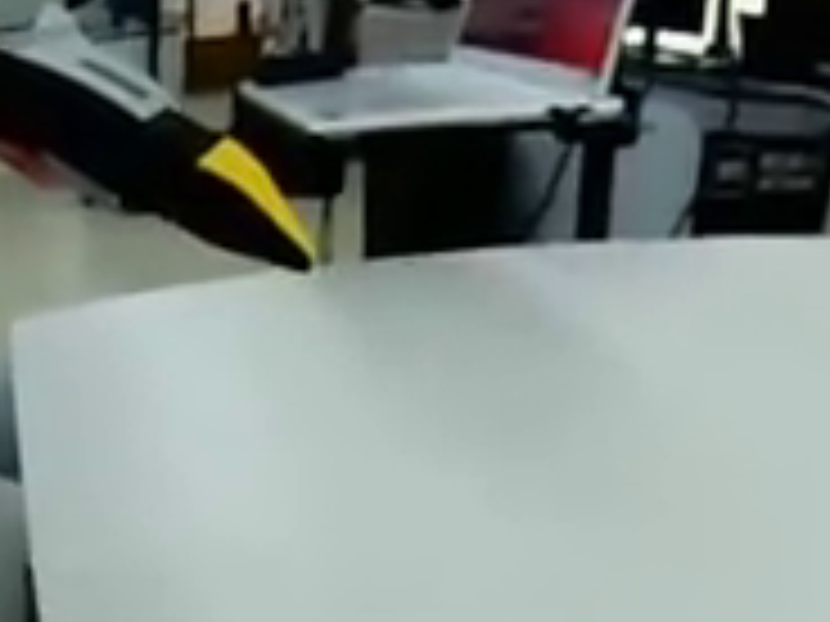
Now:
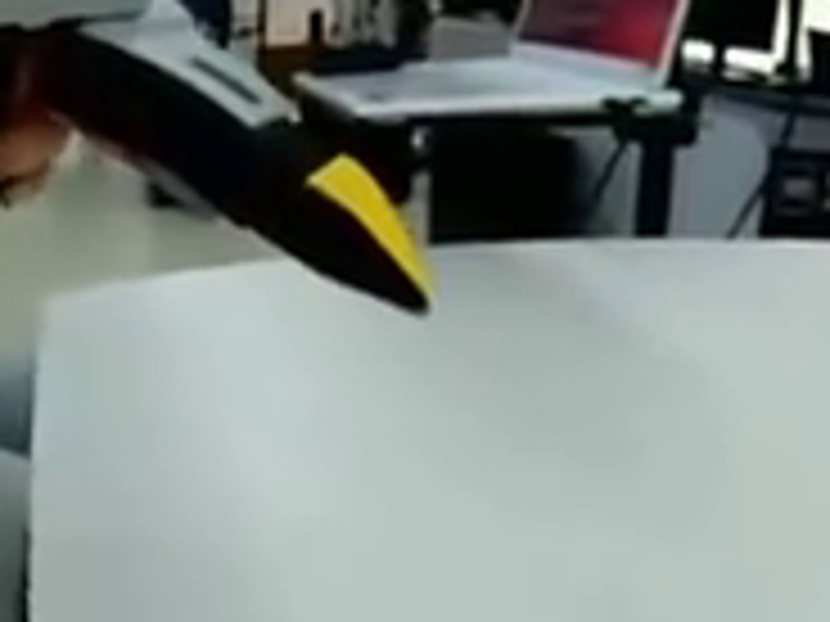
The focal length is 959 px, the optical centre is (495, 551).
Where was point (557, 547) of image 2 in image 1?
[533, 560]
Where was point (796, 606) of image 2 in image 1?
[757, 607]
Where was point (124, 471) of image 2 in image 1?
[113, 499]
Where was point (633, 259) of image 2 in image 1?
[577, 263]
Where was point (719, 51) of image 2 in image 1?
[651, 35]
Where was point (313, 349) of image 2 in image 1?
[281, 368]
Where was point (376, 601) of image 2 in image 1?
[370, 620]
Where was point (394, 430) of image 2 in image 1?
[369, 449]
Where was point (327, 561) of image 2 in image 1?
[319, 583]
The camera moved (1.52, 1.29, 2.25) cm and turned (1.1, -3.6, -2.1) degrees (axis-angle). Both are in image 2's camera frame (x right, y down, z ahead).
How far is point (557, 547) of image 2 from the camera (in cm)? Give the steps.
Same point in image 1: (533, 560)
Lens distortion: small
Without the rotation = (533, 560) rotated by (-1.1, 3.6, 2.1) degrees = (593, 581)
Shift in x = 593 − 557 = 36 px
Pixels from centre = 593 − 495 = 98 px
Depth = (focal length × move right − pixels from centre × move ahead) ÷ shift = (959 × 1.52 − 98 × 2.25) ÷ 36 = (1457.68 − 220.5) ÷ 36 = 1237.18 ÷ 36 = 34.4 cm
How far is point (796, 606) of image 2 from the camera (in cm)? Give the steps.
Same point in image 1: (757, 607)
Lens distortion: too large to triangulate
Estimated depth ≈ 32.9 cm
